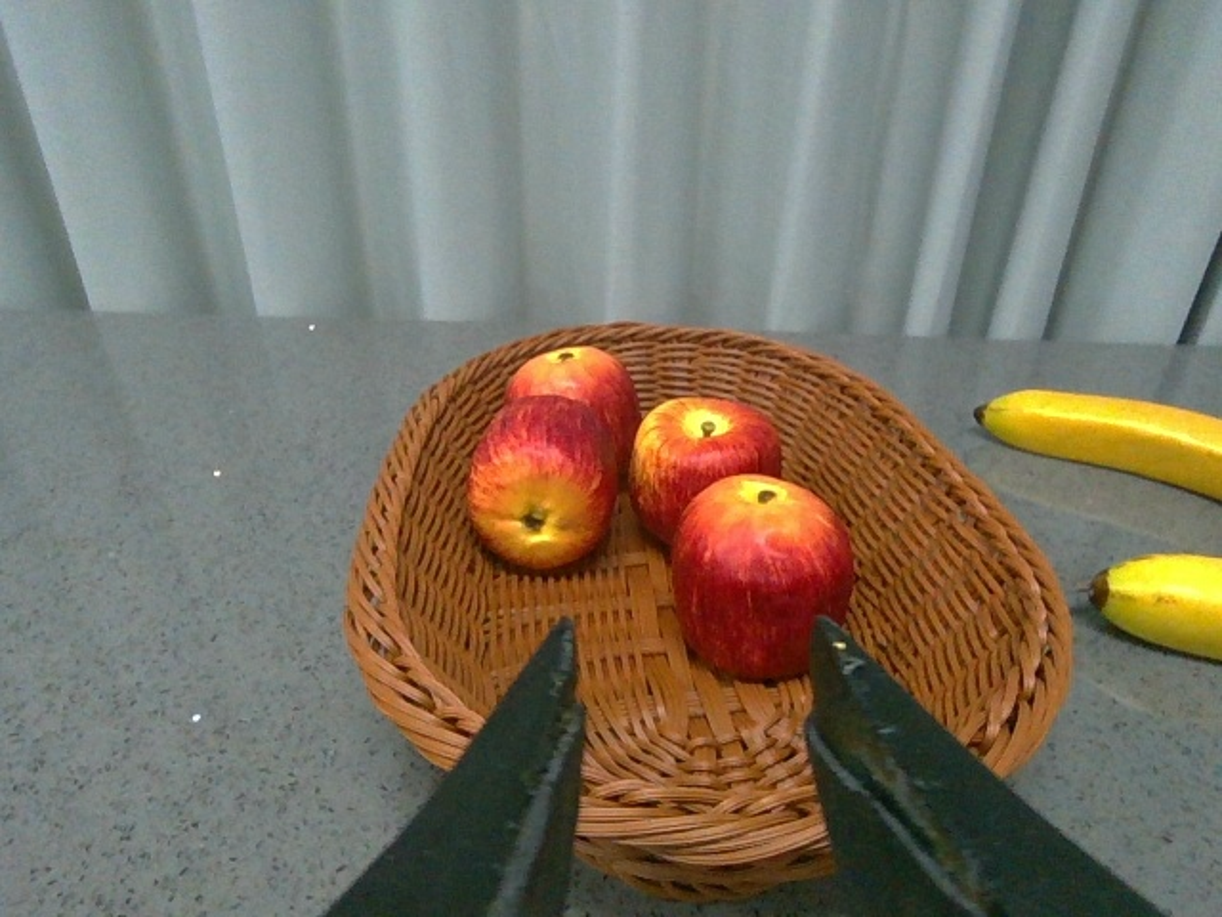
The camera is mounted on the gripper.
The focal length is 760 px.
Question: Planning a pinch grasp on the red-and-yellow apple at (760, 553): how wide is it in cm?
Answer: The true width of the red-and-yellow apple at (760, 553) is 6.5 centimetres.

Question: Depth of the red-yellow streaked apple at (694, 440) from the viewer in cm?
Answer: The depth at the red-yellow streaked apple at (694, 440) is 33.0 centimetres.

